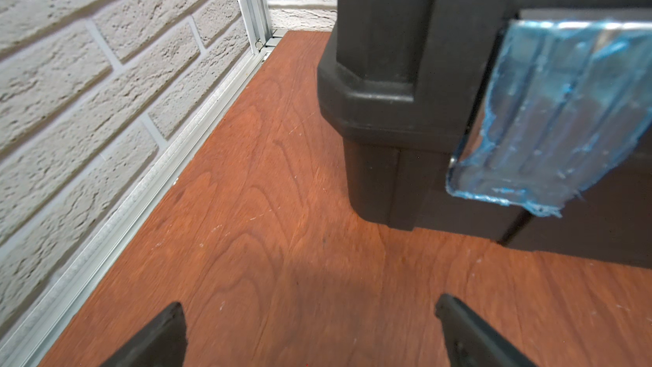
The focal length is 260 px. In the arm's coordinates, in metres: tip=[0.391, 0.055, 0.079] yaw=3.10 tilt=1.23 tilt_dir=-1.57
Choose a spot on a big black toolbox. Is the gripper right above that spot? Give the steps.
Big black toolbox: pixel (434, 38)
Spot straight below the gripper: (332, 344)
Error right in the picture ≈ 0.043 m
Error up in the picture ≈ 0.050 m
Picture right, in the arm's axes = (cos(yaw), sin(yaw)) = (cos(3.10), sin(3.10)) = (-0.999, 0.042)
Picture up, in the arm's axes = (-sin(yaw), cos(yaw)) = (-0.042, -0.999)
Move = error right × picture right + error up × picture up = 0.043 × (-0.999, 0.042) + 0.050 × (-0.042, -0.999) = (-0.045, -0.048) m
Target = tip + move = (0.391, 0.055) + (-0.045, -0.048) = (0.346, 0.007) m
Length of the move = √((-0.045)² + (-0.048)²) = 0.066 m
Lined up (within 0.02 m)? 0.066 ≥ 0.02, so no
